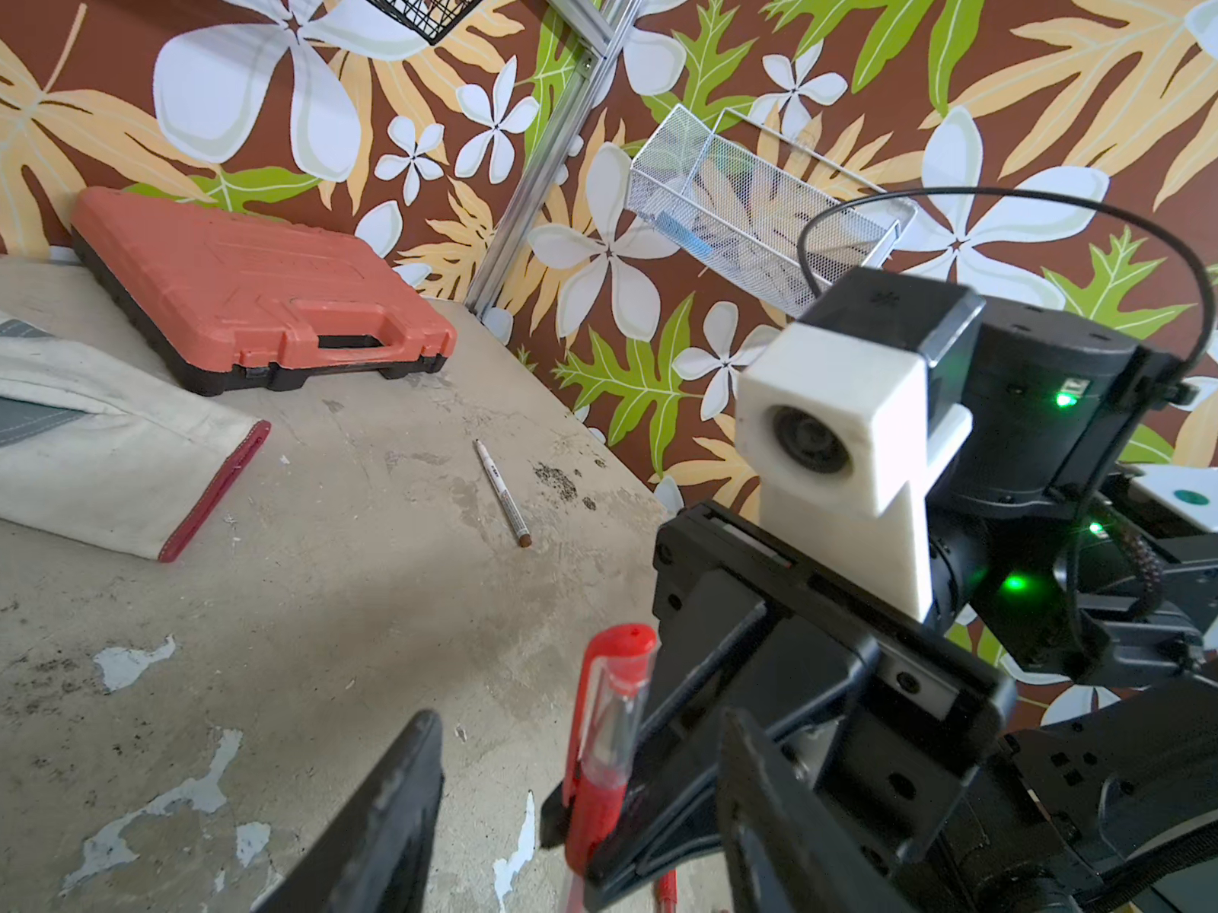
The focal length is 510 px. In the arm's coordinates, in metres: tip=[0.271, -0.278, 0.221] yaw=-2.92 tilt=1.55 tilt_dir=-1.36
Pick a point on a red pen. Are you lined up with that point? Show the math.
Red pen: at (621, 648)
Spot straight below the gripper: (581, 740)
Error right in the picture ~ -0.001 m
Error up in the picture ~ 0.007 m
Picture right, in the arm's axes = (cos(yaw), sin(yaw)) = (cos(-2.92), sin(-2.92)) = (-0.976, -0.220)
Picture up, in the arm's axes = (-sin(yaw), cos(yaw)) = (0.220, -0.976)
Move = error right * picture right + error up * picture up = -0.001 * (-0.976, -0.220) + 0.007 * (0.220, -0.976) = (0.003, -0.007) m
New position = tip + move = (0.271, -0.278) + (0.003, -0.007) = (0.274, -0.285) m
Distance to move = sqrt(0.003**2 + (-0.007)**2) = 0.008 m
Lined up (within 0.02 m)? 0.008 < 0.02, so yes
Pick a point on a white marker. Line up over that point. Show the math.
White marker: at (495, 477)
Spot straight below the gripper: (581, 740)
Error right in the picture ~ 0.015 m (measured in the arm's xy plane; from this camera angle, the point appears left of the landing spot)
Error up in the picture ~ 0.368 m
Picture right, in the arm's axes = (cos(yaw), sin(yaw)) = (cos(-2.92), sin(-2.92)) = (-0.976, -0.220)
Picture up, in the arm's axes = (-sin(yaw), cos(yaw)) = (0.220, -0.976)
Move = error right * picture right + error up * picture up = 0.015 * (-0.976, -0.220) + 0.368 * (0.220, -0.976) = (0.066, -0.362) m
New position = tip + move = (0.271, -0.278) + (0.066, -0.362) = (0.337, -0.640) m
Distance to move = sqrt(0.066**2 + (-0.362)**2) = 0.368 m
Lined up before the move (within 0.02 m)? 0.368 >= 0.02, so no
